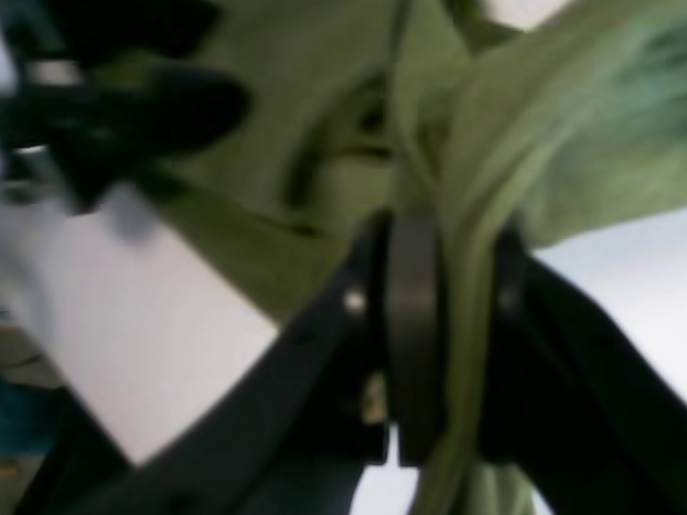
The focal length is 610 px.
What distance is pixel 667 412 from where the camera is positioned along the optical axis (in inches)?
2.45

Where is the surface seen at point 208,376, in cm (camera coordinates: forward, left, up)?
(31.7, 6.5, -6.0)

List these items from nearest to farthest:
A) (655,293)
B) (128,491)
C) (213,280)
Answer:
(128,491) → (655,293) → (213,280)

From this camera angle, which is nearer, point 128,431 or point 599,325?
point 599,325

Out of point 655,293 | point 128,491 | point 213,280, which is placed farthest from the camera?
point 213,280

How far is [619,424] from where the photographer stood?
6.1cm

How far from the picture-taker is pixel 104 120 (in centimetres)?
28.3

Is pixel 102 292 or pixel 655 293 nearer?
pixel 655 293

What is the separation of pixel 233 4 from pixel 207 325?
181mm

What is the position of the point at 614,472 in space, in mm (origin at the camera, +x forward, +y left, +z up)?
(61, -29, -23)

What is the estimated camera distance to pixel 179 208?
1.166 ft

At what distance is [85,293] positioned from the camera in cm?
39.8

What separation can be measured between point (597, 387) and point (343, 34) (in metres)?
0.267

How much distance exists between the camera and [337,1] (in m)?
0.314

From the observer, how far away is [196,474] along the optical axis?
63 millimetres

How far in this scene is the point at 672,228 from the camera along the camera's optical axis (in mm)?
195

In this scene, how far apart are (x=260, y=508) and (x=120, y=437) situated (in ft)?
1.028

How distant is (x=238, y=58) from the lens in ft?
1.133

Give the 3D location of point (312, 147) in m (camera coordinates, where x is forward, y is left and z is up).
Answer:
(0.296, 0.013, 0.052)

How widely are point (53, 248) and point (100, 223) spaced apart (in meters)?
0.048

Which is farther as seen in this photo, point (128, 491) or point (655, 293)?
point (655, 293)

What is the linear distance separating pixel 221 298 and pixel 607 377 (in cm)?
27.2

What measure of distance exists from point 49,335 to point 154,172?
12.7 centimetres
